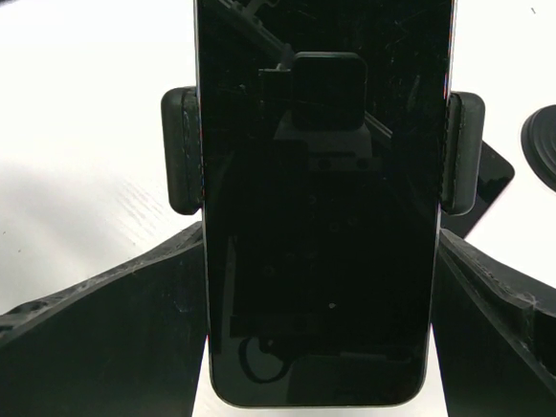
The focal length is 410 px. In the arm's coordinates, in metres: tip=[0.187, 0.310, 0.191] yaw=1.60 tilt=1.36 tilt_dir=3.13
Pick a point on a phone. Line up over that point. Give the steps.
Phone: at (324, 29)
Spot straight below the gripper: (322, 236)
Gap right in the image ≈ -0.012 m
Gap up in the image ≈ 0.025 m
Image right, in the arm's axes = (cos(yaw), sin(yaw)) = (cos(1.60), sin(1.60)) = (-0.029, 1.000)
Image up, in the arm's axes = (-sin(yaw), cos(yaw)) = (-1.000, -0.029)
Move = gap right × image right + gap up × image up = -0.012 × (-0.029, 1.000) + 0.025 × (-1.000, -0.029) = (-0.025, -0.013) m
Target = tip + move = (0.187, 0.310) + (-0.025, -0.013) = (0.162, 0.297) m
Length of the move = √((-0.025)² + (-0.013)²) = 0.028 m
Lined up before moving (within 0.02 m)? 0.028 ≥ 0.02, so no
